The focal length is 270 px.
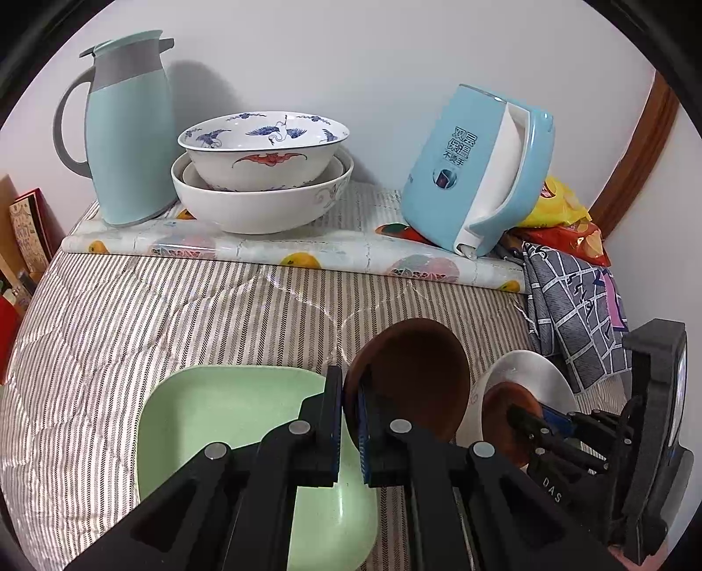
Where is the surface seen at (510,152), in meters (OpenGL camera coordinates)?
(0.159, 0.148, -0.194)

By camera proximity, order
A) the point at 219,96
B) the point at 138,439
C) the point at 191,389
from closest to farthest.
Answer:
the point at 138,439
the point at 191,389
the point at 219,96

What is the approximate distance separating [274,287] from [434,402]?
17.4 cm

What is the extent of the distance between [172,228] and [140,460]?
0.23 m

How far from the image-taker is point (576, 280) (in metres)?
0.26

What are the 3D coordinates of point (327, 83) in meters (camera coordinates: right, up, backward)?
(-0.026, 0.291, -0.265)

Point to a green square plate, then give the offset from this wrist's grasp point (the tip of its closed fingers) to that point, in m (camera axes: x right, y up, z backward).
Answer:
[228,417], offset (-0.078, -0.040, -0.026)

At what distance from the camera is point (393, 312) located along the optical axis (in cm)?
25.2

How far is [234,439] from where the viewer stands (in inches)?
5.95

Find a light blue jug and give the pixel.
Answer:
(127,131)

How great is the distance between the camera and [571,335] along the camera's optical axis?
0.727 ft

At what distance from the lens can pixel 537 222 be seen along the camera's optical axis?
320 millimetres

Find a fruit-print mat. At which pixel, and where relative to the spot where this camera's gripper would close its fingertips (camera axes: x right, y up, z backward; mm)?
[306,245], offset (-37, 91, -118)

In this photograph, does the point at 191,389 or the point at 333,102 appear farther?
the point at 333,102

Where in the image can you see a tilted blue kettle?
[478, 171]

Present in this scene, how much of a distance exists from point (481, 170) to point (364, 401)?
25.6cm

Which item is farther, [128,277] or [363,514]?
[128,277]

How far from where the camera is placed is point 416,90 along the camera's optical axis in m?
0.27

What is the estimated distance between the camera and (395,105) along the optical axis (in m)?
0.29

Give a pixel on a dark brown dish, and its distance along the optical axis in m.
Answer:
[412, 377], 0.131 m

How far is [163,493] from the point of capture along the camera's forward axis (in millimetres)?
44

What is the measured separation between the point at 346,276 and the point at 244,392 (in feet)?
0.50
